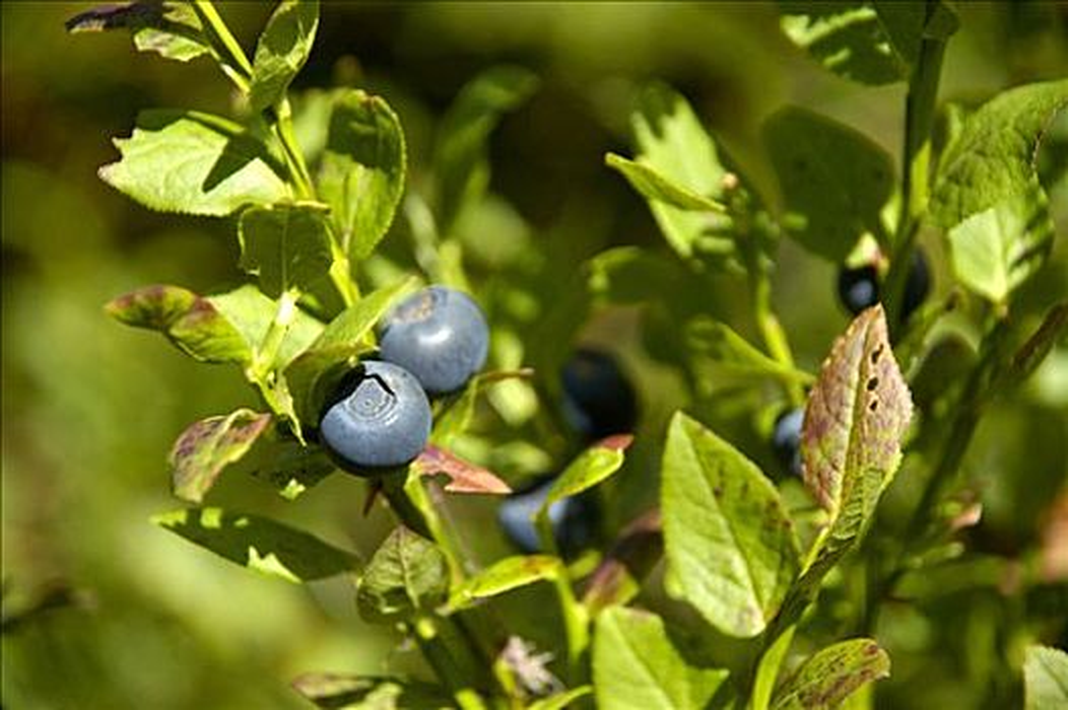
Prompt: Looking at the oval leaf at (723, 532), how wide is it, in cm? No need to be exact.
Response: 1 centimeter

Prompt: depth of the blueberry at (437, 337)
In cm, please. No need to be exact.
Response: 21 centimeters

